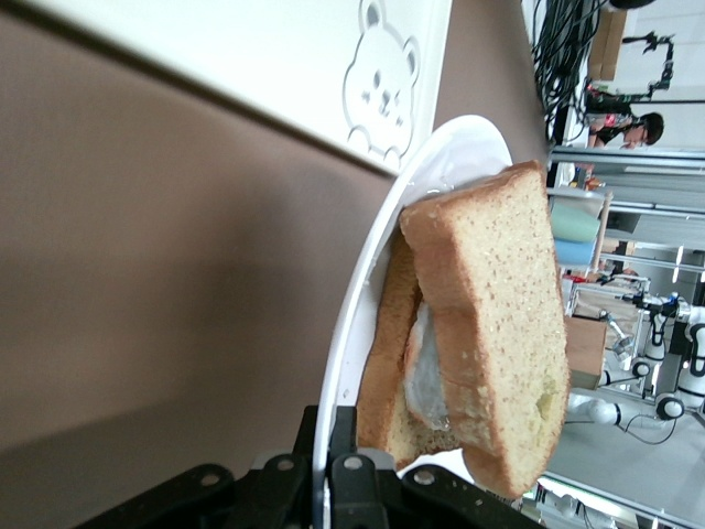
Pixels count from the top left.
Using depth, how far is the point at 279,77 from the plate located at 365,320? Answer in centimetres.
13 cm
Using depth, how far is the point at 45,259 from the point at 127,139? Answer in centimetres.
5 cm
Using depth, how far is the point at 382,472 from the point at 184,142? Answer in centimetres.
14 cm
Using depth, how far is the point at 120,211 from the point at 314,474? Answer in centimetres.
11 cm
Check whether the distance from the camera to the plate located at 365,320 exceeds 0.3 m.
No
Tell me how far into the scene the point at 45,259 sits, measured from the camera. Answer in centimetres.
14 cm
